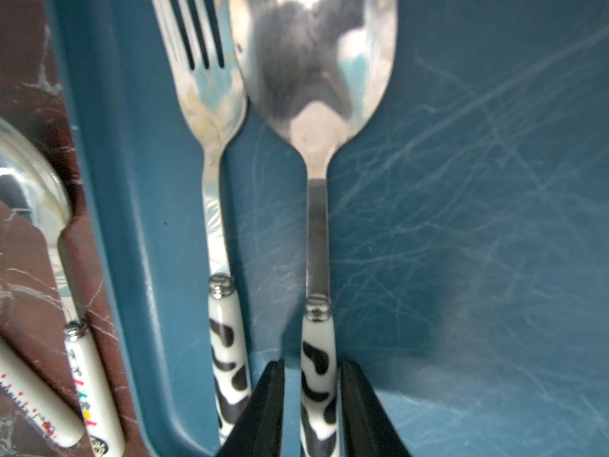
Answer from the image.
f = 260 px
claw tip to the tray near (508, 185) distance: 8.4 cm
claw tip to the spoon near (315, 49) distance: 9.6 cm
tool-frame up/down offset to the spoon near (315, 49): up by 9.6 cm
